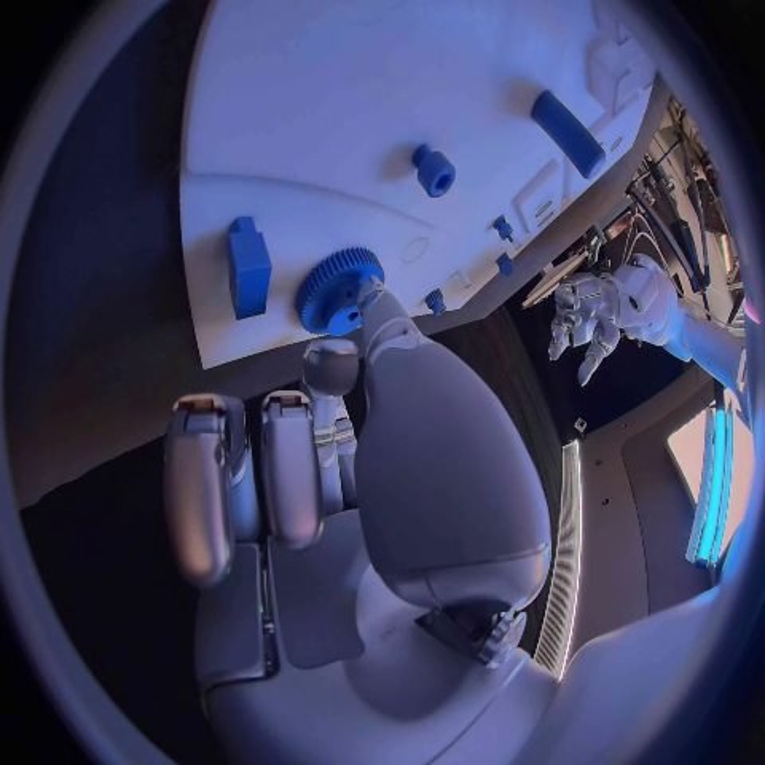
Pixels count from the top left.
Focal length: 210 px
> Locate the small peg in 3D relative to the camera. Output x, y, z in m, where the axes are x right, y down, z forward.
(0.020, -0.060, 0.060)
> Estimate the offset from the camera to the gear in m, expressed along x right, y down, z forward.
(-0.022, -0.043, 0.117)
